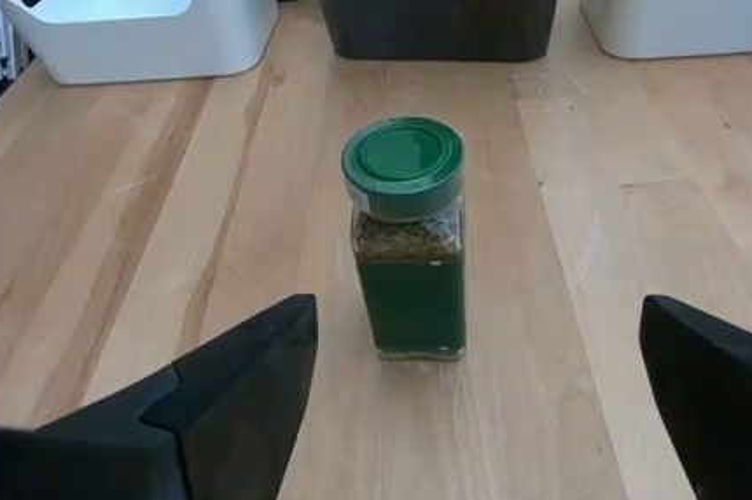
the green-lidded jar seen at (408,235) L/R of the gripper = left
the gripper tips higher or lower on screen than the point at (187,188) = lower
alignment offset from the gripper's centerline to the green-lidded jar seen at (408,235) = 1.7cm left and 2.2cm down
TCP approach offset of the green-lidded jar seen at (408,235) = 9.5cm
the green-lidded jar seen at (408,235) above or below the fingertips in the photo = above
